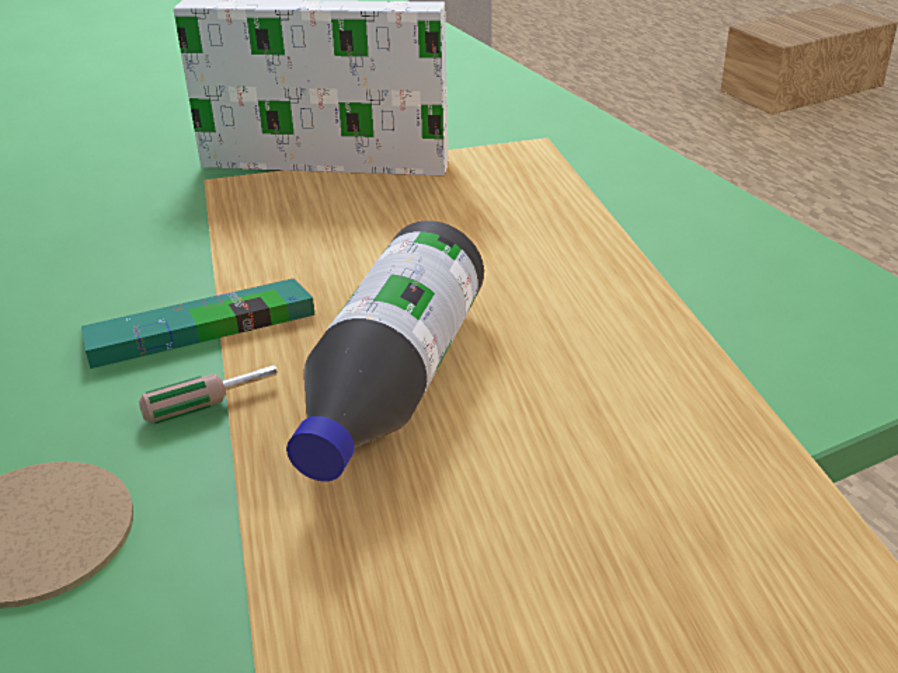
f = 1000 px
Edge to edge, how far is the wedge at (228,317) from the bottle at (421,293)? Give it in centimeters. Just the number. 4.3
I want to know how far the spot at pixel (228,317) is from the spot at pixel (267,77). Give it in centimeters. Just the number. 24.7
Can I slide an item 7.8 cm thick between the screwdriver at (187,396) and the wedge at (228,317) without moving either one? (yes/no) no
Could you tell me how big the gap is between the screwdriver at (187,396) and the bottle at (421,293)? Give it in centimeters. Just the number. 3.5
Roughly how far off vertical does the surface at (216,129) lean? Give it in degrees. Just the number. 0
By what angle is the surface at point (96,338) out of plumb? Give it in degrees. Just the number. 75
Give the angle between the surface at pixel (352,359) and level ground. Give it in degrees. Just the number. 27
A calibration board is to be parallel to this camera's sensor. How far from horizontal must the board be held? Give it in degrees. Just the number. 55
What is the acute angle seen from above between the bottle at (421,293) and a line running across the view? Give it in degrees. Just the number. 73
